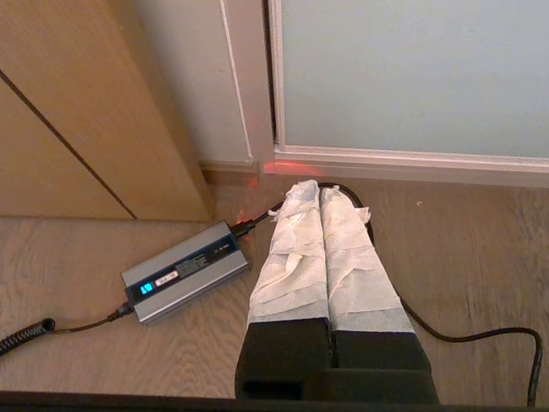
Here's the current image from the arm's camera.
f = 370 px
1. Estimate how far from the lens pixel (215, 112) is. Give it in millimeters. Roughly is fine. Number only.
654
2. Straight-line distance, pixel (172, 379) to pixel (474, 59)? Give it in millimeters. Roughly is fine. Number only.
728
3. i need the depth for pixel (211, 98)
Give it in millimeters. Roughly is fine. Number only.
621
